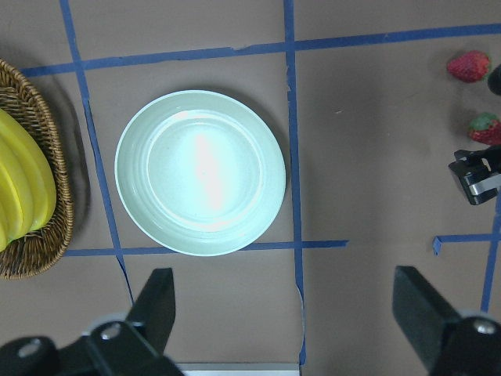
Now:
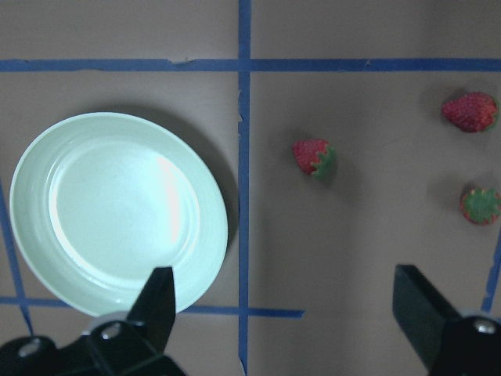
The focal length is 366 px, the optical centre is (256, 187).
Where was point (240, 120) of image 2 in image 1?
[289, 90]
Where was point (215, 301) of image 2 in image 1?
[274, 237]
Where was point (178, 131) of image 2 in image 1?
[240, 102]
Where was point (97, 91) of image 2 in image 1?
[176, 76]
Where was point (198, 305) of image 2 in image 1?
[260, 243]
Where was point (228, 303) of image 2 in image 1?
[284, 239]
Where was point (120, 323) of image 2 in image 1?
on the gripper
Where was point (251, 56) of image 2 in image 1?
[295, 39]
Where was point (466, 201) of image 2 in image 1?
[470, 138]
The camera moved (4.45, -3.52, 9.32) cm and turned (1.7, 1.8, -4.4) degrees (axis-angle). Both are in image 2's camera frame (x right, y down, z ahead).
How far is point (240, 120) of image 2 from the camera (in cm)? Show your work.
Match in image 1: (289, 90)
Lens distortion: small
Without the rotation = (289, 90) rotated by (-1.7, -1.8, 4.4) degrees = (284, 104)
Parallax in x = 284 - 240 = 44 px
Pixels from centre = 284 - 256 = 28 px
Depth = (focal length * move right - pixels from centre * move ahead) / parallax = (366 * 4.45 - 28 * 9.32) / 44 = (1628.7 - 260.96) / 44 = 1367.74 / 44 = 31.1 cm
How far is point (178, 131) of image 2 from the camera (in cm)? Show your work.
Match in image 1: (240, 102)
Lens distortion: small
Without the rotation = (240, 102) rotated by (-1.7, -1.8, 4.4) degrees = (235, 112)
Parallax in x = 235 - 178 = 57 px
Pixels from centre = 235 - 256 = -21 px
Depth = (focal length * move right - pixels from centre * move ahead) / parallax = (366 * 4.45 - (-21) * 9.32) / 57 = (1628.7 - (-195.72)) / 57 = 1824.42 / 57 = 32.0 cm
